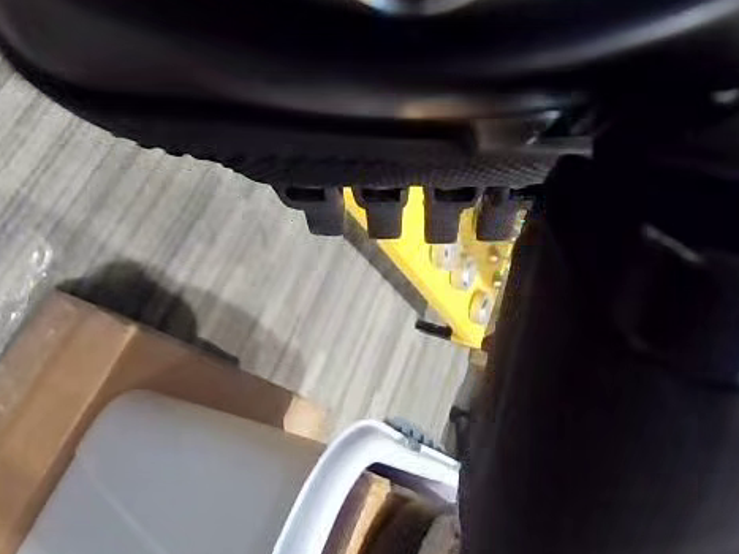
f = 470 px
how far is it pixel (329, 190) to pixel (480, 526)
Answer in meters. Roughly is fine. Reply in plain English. Pixel (480, 526) lies at a distance from pixel (329, 190) of about 0.07 meters.
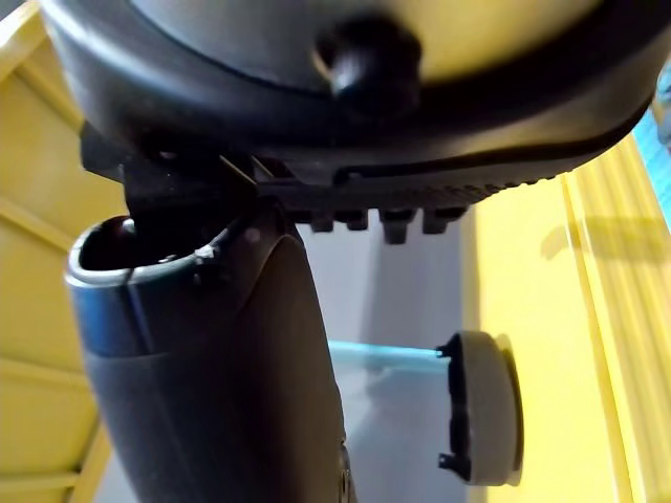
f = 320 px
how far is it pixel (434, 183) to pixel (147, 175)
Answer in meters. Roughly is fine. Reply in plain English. Pixel (147, 175) lies at a distance from pixel (434, 183) of about 0.07 meters.
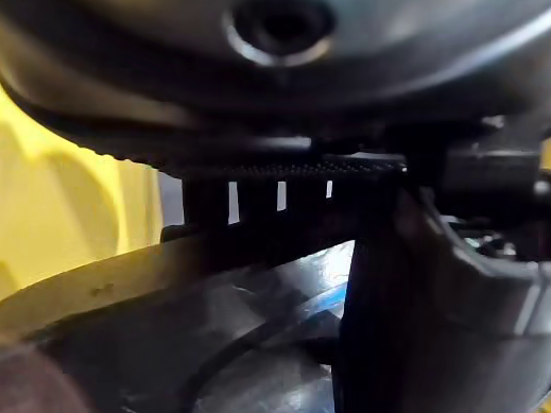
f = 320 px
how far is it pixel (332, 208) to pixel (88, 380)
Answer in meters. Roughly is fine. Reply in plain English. Pixel (88, 380) lies at a distance from pixel (332, 208) of about 0.07 meters.
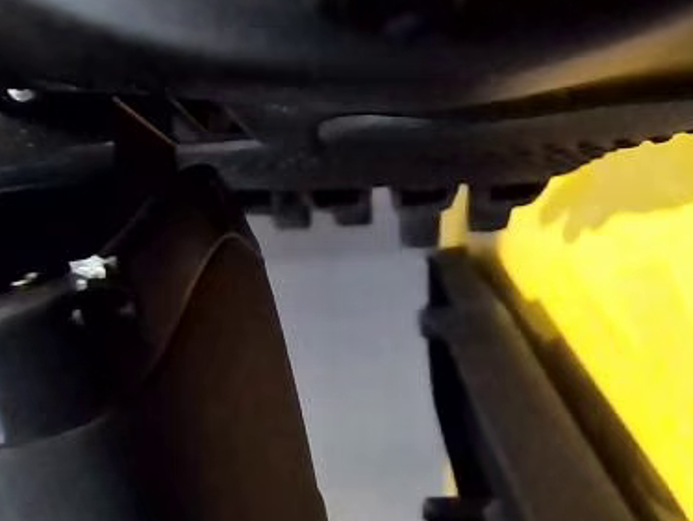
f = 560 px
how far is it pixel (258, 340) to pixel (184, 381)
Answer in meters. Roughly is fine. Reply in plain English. Pixel (184, 381) lies at a distance from pixel (258, 340) of about 0.02 meters.
